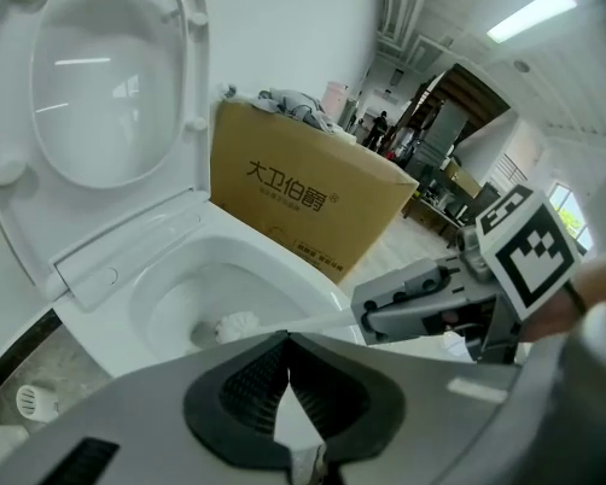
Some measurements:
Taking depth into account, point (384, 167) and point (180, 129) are 577 mm apart.
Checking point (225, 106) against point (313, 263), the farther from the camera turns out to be point (313, 263).
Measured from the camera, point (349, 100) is 2752 mm away.
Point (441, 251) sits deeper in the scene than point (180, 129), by 2190 mm.
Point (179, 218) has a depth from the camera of 310 mm.
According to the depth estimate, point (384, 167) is 561 mm from the camera.
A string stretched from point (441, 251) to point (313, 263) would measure 2555 mm.
